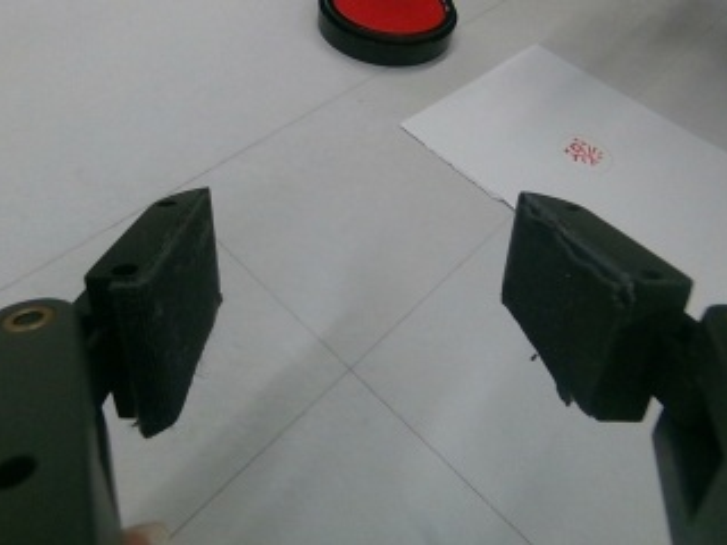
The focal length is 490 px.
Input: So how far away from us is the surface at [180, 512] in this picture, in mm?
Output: 121 millimeters
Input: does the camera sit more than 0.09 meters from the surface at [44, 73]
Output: Yes
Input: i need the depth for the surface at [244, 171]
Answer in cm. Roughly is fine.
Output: 19 centimeters
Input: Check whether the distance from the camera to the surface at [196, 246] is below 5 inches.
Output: Yes
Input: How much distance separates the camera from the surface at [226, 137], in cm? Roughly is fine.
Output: 20 centimeters
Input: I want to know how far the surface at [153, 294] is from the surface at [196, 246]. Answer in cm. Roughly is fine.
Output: 2 centimeters
